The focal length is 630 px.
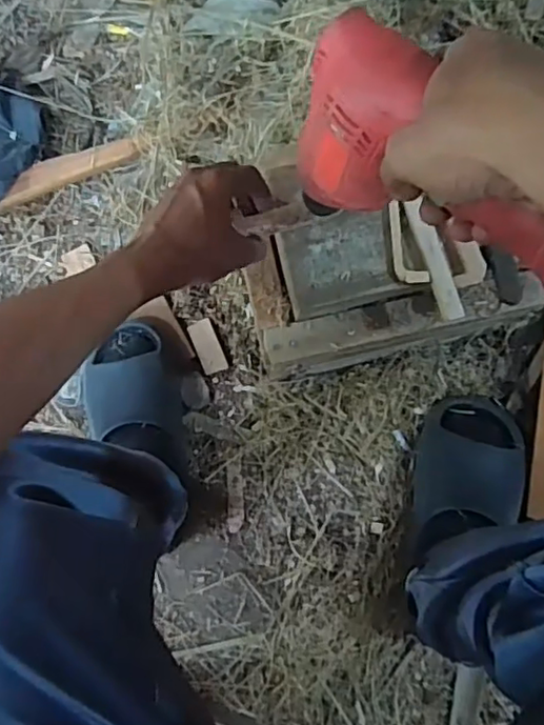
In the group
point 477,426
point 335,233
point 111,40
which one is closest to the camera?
point 335,233

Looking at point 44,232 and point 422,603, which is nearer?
point 422,603

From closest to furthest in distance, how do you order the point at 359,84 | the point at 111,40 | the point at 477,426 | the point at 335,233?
the point at 359,84 < the point at 335,233 < the point at 477,426 < the point at 111,40

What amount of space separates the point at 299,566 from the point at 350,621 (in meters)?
0.077

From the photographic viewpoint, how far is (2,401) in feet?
0.845

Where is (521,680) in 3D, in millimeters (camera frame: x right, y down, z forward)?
(129, 166, 352)

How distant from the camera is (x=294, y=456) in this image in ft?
2.396

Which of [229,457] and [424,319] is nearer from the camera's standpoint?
[424,319]

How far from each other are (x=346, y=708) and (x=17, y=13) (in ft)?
3.004

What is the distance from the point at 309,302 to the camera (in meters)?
0.517

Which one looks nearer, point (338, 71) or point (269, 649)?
point (338, 71)

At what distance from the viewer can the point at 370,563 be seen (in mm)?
711

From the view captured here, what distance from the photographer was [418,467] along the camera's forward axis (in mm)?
713

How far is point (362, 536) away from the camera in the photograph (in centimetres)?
71.7

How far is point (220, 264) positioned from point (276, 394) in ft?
0.963

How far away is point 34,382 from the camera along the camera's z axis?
11.12 inches

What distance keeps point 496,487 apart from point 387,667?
0.747 ft

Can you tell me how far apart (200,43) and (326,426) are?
478 mm

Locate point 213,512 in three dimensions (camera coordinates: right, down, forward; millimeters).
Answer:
(-70, 175, 737)

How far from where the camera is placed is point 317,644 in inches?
27.50

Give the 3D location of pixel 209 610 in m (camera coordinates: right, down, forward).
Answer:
(-0.072, 0.281, 0.721)

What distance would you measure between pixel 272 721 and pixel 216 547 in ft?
0.618

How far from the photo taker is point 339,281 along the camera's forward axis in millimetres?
519
